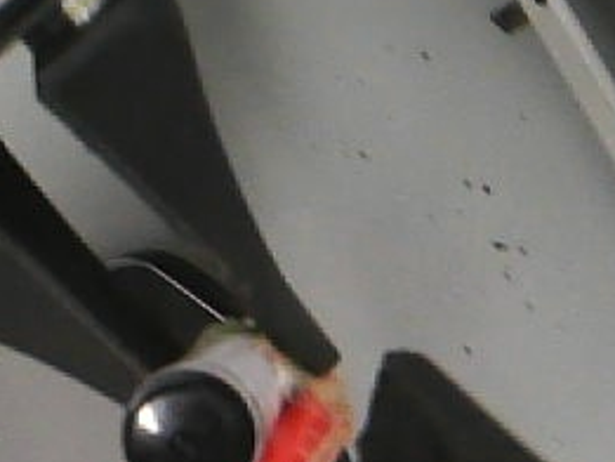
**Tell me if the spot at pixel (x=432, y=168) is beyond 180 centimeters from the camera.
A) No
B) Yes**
A

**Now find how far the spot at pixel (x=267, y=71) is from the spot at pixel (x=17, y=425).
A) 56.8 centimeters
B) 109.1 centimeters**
A

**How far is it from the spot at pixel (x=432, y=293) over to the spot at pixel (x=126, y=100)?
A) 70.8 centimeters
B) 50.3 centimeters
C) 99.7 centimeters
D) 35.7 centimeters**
C

